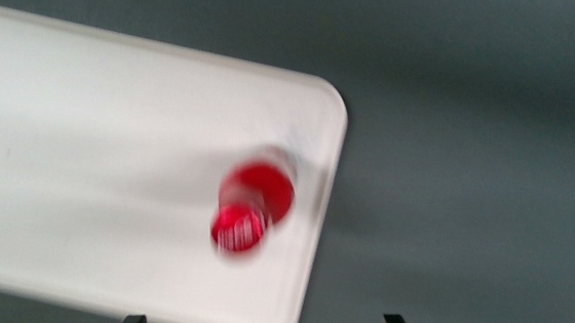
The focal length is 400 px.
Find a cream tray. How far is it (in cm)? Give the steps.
Location: (76, 146)
Edge pixels: (94, 311), (154, 42)
Span in the image = sqrt((154 - 94)**2 + (311 - 42)**2) = 276 px
Physical span ~ 27.9 cm
Distance from the camera = focal length * physical span / span in the image = 400 * 27.9 / 276 = 40.4 cm
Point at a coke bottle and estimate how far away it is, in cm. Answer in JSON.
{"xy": [251, 205], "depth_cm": 20.2}
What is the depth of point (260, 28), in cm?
35.2
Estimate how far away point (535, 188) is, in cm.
37.5
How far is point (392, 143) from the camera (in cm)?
37.0
